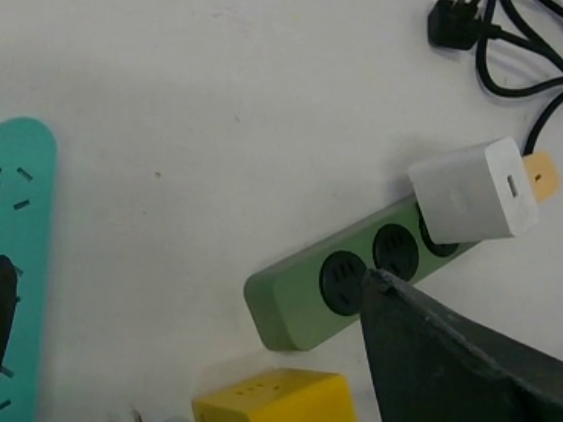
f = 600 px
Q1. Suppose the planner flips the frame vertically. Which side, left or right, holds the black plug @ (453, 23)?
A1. right

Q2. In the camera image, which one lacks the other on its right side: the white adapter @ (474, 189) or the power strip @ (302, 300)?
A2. the white adapter

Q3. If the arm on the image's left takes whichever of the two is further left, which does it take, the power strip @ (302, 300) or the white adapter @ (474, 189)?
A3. the power strip

